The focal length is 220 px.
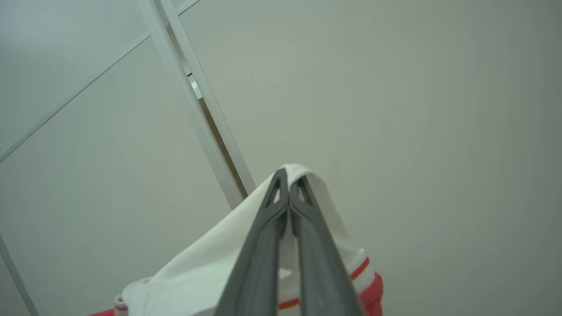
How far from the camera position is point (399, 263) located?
466 millimetres

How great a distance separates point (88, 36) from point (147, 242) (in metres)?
0.542

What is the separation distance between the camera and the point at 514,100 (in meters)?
0.387

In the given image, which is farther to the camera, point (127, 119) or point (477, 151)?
point (127, 119)

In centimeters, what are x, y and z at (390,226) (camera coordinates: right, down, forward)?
(23.6, 15.1, 46.1)

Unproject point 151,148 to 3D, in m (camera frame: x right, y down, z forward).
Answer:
(-0.308, -0.020, 0.512)

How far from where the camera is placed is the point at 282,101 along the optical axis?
18.52 inches

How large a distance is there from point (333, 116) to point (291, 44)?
0.579 feet

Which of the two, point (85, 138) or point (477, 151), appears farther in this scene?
point (85, 138)

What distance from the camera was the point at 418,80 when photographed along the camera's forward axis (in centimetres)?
41.5

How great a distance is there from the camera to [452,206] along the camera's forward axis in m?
0.435

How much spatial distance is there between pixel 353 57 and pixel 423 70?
0.443 feet

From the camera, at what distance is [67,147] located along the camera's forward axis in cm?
55.8

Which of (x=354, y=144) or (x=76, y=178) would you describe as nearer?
(x=354, y=144)

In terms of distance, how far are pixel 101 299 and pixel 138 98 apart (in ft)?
1.876

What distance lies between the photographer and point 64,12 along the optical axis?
52.0cm

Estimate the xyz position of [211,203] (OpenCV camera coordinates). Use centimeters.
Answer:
(-15.9, 10.9, 49.9)

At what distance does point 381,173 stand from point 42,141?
2.932 feet

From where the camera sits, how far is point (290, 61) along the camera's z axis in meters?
0.460

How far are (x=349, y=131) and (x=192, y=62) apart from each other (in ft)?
1.259

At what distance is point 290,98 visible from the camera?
46.7cm
